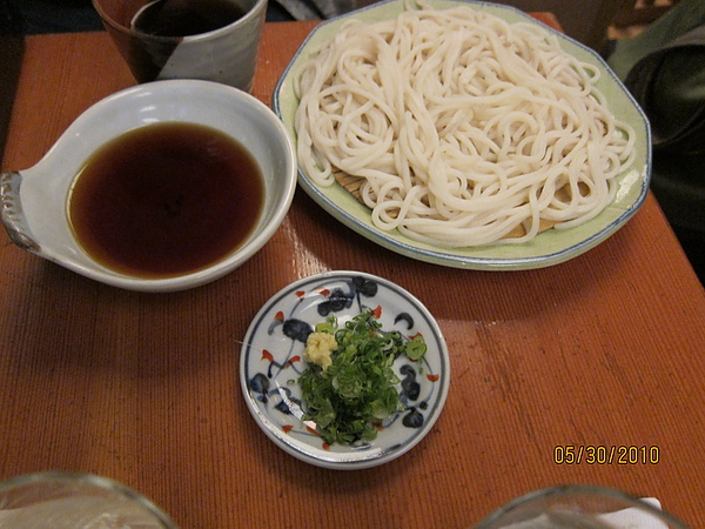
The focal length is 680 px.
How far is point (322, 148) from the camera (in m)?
0.372
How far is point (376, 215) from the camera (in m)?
0.346
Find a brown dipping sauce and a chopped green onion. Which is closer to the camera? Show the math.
Brown dipping sauce: pixel (167, 200), depth ≈ 33.3 cm
Chopped green onion: pixel (356, 379), depth ≈ 28.2 cm
Comparison: 28.2 < 33.3
Answer: chopped green onion
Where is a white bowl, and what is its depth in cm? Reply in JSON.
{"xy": [287, 365], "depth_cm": 30.2}
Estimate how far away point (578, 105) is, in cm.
40.6
